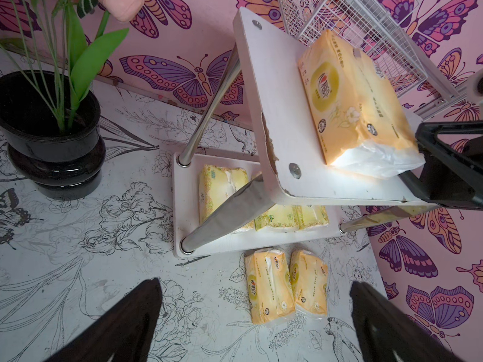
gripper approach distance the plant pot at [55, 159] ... 170 mm
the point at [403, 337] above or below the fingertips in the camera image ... below
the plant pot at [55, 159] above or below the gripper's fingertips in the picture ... above
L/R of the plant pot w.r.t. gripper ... left
